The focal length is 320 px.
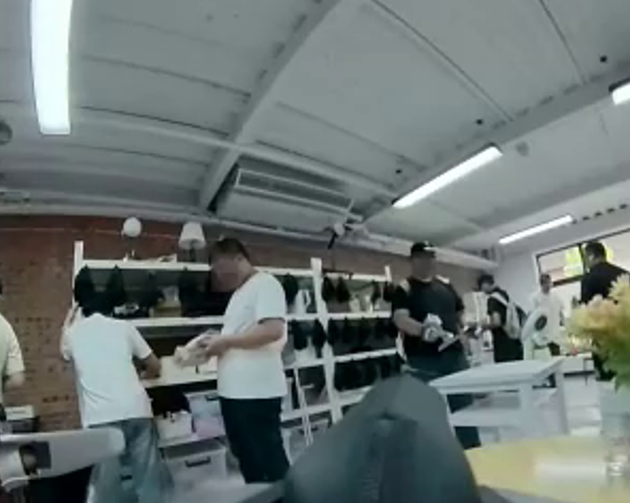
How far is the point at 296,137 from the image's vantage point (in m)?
3.02

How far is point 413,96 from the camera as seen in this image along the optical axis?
8.387 feet

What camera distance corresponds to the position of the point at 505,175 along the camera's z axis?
3.69 meters

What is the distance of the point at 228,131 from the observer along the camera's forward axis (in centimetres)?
286.2

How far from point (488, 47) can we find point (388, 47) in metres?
0.72

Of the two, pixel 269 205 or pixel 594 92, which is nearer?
pixel 594 92

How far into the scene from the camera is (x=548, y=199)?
13.307 feet

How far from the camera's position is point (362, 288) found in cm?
358.5

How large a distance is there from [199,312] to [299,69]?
191.8 centimetres

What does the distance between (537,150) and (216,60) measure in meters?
3.28

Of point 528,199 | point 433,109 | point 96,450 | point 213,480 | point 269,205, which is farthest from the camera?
point 528,199

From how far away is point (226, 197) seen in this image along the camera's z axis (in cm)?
324.8

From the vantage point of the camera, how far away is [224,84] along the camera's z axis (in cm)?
236.7

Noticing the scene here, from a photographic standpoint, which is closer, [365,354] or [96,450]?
[96,450]

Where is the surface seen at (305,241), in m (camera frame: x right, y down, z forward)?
(-0.122, -0.122, 4.093)

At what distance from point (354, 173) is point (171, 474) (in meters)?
3.33

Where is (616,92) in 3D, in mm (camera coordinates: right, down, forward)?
(2081, -1323, 1695)

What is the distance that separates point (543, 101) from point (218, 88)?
2.71 meters

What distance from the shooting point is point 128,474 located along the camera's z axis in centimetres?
153.3

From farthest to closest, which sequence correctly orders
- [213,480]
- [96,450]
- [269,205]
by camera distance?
[269,205] > [213,480] > [96,450]

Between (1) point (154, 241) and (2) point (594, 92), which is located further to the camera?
(1) point (154, 241)

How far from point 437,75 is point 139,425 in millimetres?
3114

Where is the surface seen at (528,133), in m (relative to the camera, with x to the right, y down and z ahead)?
(1.887, -1.188, 2.560)
